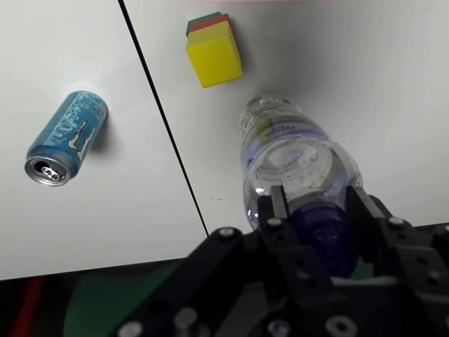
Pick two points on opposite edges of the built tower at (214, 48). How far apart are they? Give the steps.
Physical size: about 5.4 cm
Edge pixels: (188, 56), (236, 43)
Size in pixels = sqrt((236 - 188)^2 + (56 - 43)^2) = 50 px
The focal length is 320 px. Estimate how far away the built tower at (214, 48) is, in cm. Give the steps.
Distance from the camera = focal length * physical size / size in pixels = 320 * 5.4 / 50 = 34.6 cm
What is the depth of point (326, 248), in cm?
14.0
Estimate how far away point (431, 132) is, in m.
0.637
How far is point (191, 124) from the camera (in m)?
0.587
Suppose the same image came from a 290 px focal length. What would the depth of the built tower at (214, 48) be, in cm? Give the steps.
Distance from the camera = focal length * physical size / size in pixels = 290 * 5.4 / 50 = 31.3 cm
